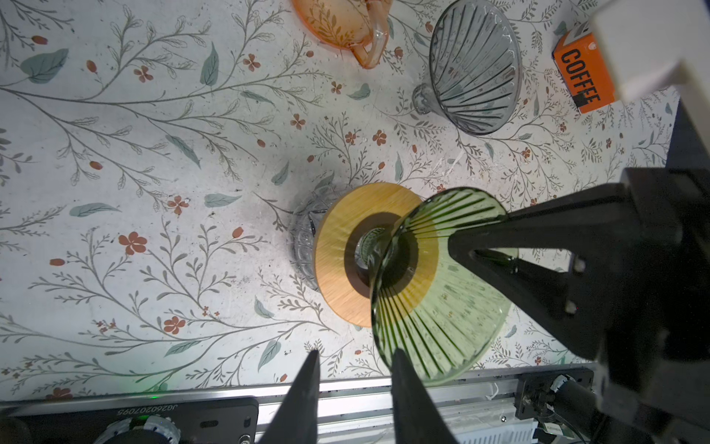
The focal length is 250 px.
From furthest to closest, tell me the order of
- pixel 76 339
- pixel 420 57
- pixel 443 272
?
pixel 420 57, pixel 76 339, pixel 443 272

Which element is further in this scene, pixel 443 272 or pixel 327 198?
pixel 327 198

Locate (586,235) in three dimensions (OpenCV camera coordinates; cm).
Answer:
(9.5, 0.5, 10.2)

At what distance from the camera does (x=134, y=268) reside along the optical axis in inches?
8.58

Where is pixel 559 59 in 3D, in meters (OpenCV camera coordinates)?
(0.305, -0.227, 0.372)

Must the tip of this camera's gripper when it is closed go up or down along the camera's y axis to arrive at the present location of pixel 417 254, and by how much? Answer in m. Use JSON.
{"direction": "up", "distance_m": 0.029}

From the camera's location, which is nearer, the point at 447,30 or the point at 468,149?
the point at 447,30

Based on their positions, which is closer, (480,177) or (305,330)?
(305,330)

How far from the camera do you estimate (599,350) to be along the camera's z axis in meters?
0.11

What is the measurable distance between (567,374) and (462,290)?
1.522ft

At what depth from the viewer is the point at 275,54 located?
242mm

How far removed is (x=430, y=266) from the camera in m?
0.18

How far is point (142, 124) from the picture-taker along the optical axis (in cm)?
21.1

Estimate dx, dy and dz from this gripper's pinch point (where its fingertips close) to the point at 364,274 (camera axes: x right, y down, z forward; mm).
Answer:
(7, -15, 88)

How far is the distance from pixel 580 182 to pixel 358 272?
468 mm

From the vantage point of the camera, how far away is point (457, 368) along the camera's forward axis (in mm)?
151

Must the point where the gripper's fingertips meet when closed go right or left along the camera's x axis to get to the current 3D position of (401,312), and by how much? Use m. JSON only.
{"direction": "right", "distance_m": 0.032}

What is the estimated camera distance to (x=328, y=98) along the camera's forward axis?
26.4 centimetres

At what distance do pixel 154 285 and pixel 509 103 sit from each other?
37.3 centimetres

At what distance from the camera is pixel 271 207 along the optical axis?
0.25 meters

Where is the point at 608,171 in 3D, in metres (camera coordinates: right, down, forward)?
(0.459, -0.086, 0.452)

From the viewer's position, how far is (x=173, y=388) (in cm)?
23.7

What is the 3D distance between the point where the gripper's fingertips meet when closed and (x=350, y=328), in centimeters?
21.5

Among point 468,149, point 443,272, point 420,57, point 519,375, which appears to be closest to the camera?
point 443,272

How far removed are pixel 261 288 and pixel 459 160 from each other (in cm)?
28.4

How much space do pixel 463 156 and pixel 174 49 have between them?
0.33 meters

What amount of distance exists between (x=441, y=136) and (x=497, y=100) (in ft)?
0.24
